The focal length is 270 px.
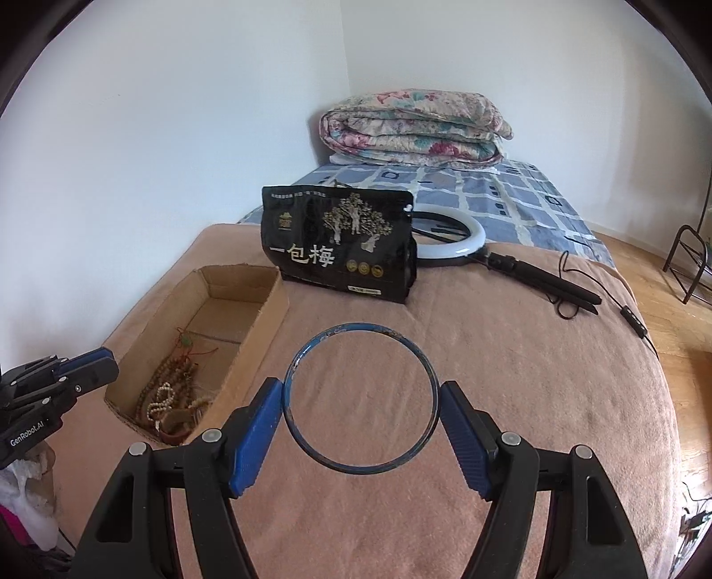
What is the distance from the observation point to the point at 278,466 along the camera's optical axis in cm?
22.2

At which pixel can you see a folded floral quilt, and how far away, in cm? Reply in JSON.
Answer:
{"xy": [414, 125], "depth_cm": 83.8}

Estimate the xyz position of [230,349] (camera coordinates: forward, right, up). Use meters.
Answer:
(0.329, -0.168, -0.053)

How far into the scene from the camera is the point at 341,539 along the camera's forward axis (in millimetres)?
169

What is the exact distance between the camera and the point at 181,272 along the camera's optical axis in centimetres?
48.8

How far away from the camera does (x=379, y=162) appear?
0.97m

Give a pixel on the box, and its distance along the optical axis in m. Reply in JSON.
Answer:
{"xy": [263, 330], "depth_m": 0.302}

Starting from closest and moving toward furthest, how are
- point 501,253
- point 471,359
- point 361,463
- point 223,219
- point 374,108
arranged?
point 361,463 < point 471,359 < point 501,253 < point 223,219 < point 374,108

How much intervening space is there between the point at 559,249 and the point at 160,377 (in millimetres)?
762

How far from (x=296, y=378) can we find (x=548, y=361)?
12.05 inches

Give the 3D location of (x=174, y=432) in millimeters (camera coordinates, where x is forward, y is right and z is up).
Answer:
(230, -203, -135)

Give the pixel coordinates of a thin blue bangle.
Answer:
(362, 330)

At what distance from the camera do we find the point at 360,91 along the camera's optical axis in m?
1.14

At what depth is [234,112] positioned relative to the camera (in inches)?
22.00

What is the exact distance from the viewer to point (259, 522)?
0.18 metres

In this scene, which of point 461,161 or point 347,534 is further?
point 461,161

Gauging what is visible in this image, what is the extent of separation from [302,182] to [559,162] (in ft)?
4.44

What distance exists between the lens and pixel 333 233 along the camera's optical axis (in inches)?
14.26

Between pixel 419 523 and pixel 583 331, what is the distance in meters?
0.34

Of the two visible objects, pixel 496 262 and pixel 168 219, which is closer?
pixel 496 262

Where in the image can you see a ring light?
[463, 243]
